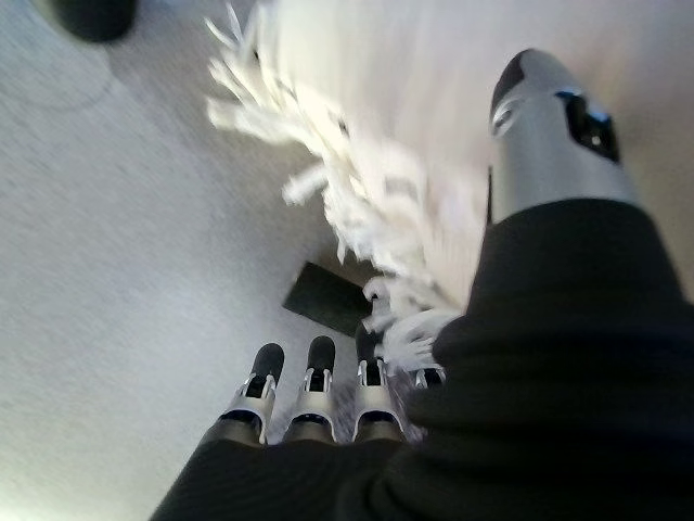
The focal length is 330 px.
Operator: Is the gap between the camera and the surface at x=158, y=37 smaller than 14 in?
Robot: yes
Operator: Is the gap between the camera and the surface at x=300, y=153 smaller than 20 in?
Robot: yes
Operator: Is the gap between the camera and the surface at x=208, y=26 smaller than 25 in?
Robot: yes
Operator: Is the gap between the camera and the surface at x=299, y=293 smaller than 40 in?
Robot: yes
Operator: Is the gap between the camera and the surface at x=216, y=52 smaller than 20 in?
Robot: yes
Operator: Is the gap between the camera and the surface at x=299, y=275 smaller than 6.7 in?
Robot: no
